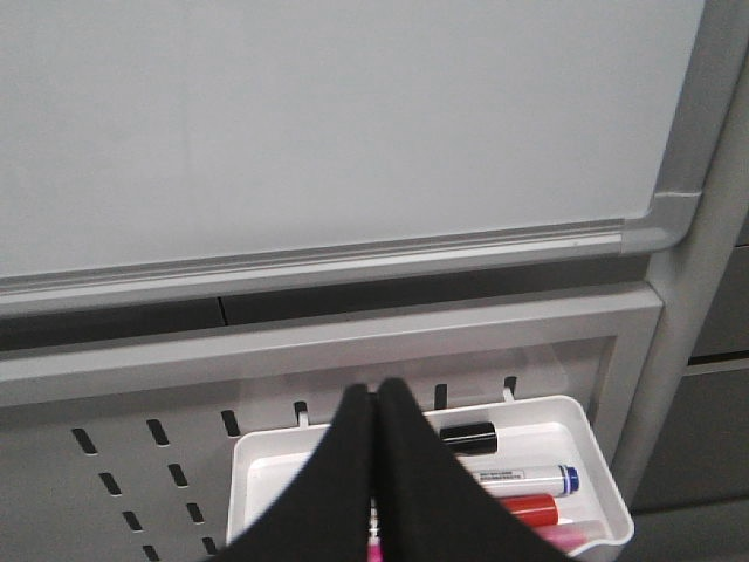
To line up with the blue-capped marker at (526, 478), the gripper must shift right.
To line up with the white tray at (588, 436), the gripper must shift right.
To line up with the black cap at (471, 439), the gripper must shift right.
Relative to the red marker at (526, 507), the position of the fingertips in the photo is higher.
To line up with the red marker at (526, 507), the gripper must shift right.
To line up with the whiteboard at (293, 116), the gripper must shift left.
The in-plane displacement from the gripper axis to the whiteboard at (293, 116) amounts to 1in left and 2in up.
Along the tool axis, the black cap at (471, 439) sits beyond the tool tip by 7in.
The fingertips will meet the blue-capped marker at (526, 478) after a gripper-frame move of 3in right, 6in down and 6in forward.
